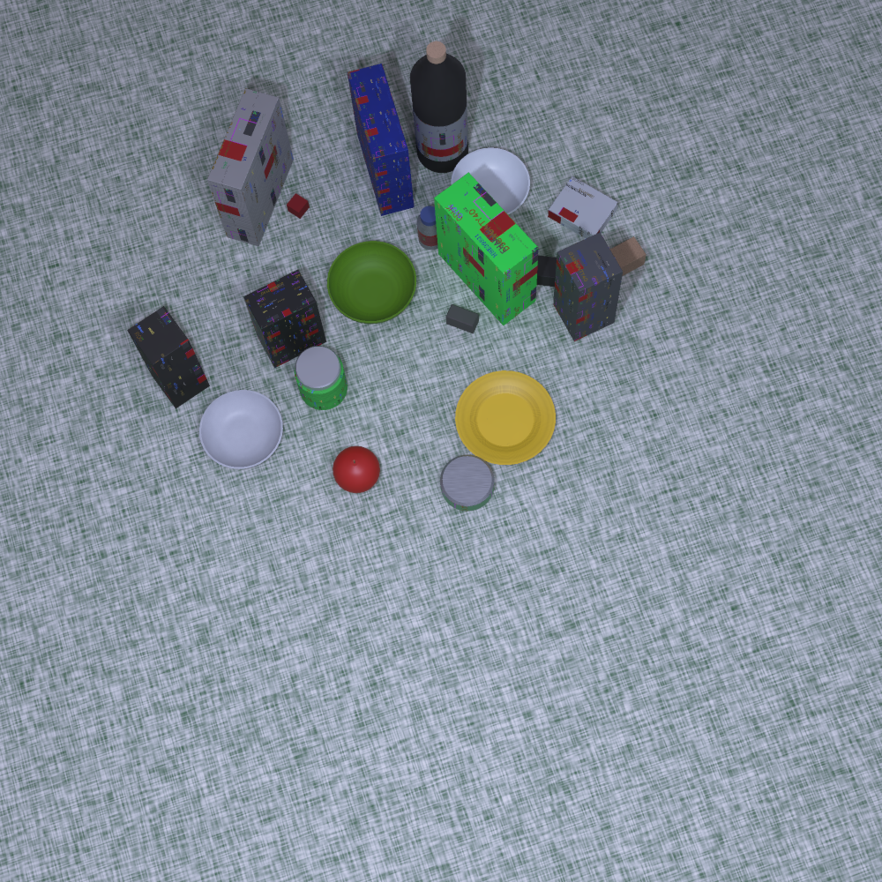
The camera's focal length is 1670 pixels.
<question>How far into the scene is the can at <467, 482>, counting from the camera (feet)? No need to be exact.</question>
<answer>9</answer>
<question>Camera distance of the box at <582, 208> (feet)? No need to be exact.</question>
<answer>9</answer>
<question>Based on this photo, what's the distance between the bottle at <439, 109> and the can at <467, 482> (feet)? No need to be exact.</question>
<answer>2</answer>
